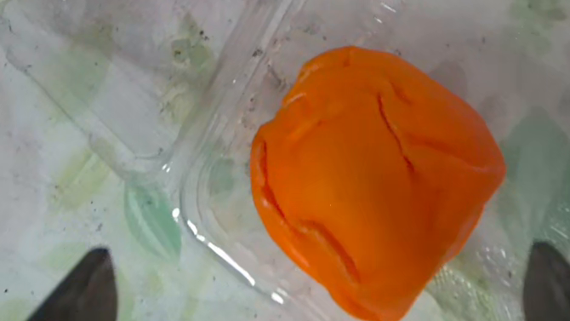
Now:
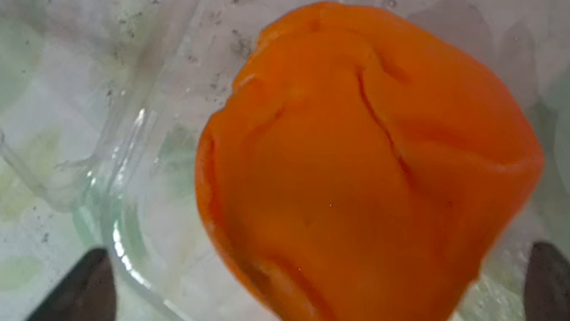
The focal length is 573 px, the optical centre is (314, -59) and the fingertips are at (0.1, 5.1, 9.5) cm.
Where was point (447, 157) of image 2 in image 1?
[438, 159]
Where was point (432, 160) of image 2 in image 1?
[428, 160]
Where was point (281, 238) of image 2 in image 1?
[318, 210]
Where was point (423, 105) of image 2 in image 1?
[423, 122]
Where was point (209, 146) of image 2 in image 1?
[262, 146]
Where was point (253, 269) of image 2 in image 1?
[298, 231]
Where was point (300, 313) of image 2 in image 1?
[330, 264]
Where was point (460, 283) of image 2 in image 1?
[444, 245]
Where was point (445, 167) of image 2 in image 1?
[437, 165]
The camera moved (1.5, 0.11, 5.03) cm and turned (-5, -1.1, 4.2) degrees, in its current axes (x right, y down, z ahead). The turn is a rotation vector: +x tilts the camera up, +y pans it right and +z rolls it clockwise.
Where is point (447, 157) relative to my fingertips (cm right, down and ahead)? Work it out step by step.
In image 1: (438, 159)
Lens distortion: small, but non-square pixels can throw off triangulation
Depth by eye ≈ 11.0 cm
Right of the camera ≈ 2.5 cm
Down from the camera ≈ 3.9 cm
From the fingertips = (right, down, depth) - fingertips = (2.5, 3.9, 11.0) - (0.1, 5.1, 9.5) = (2.4, -1.2, 1.5) cm
Between the fingers? no
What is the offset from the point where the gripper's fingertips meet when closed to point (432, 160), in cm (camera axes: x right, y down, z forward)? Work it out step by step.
In image 1: (428, 160)
Lens distortion: small, but non-square pixels can throw off triangulation
Depth by eye ≈ 10.9 cm
Right of the camera ≈ 2.2 cm
Down from the camera ≈ 3.9 cm
From the fingertips = (right, down, depth) - fingertips = (2.2, 3.9, 10.9) - (0.1, 5.1, 9.5) = (2.1, -1.2, 1.4) cm
Between the fingers? no
